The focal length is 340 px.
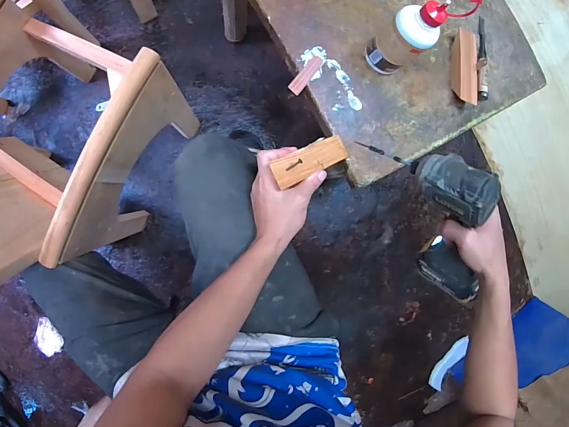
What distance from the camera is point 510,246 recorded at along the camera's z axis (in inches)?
47.94

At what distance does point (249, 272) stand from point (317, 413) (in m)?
0.193

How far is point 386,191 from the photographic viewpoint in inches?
44.85

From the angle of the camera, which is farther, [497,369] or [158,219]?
[158,219]

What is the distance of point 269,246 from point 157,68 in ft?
1.078

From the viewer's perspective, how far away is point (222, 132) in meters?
1.026

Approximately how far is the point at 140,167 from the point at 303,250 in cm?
58.0

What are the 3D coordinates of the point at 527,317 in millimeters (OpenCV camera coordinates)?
(1090, 458, 1166)

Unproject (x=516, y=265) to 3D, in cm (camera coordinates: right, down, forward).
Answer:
(104.5, 23.0, 124.2)

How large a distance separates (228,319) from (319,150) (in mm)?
274

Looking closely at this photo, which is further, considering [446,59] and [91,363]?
[446,59]

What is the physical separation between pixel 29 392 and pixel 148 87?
1478mm

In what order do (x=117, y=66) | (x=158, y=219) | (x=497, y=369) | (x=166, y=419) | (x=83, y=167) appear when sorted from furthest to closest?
(x=158, y=219), (x=117, y=66), (x=83, y=167), (x=497, y=369), (x=166, y=419)

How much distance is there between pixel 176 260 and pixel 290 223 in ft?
2.377

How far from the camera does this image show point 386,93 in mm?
550

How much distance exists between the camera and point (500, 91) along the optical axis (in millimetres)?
583

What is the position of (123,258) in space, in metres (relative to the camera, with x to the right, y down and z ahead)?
(-0.528, 0.149, 1.015)

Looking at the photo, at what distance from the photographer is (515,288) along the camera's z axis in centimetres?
118.3

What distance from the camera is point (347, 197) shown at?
3.651 ft

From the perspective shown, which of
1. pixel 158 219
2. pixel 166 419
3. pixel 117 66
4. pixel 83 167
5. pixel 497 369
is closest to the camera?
pixel 166 419

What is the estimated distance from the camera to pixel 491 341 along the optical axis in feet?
1.124

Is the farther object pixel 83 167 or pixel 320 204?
pixel 320 204

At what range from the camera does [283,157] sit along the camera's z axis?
45.1 cm
